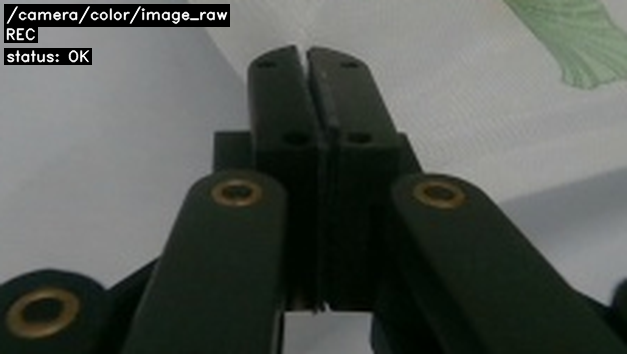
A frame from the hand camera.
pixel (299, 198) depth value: 9.0 cm
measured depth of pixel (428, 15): 18.3 cm
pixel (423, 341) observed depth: 7.9 cm
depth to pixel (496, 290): 6.5 cm
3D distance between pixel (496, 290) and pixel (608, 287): 10.3 cm
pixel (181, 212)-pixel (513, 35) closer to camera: pixel (181, 212)
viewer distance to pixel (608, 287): 15.4 cm
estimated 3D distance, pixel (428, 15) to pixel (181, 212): 13.1 cm
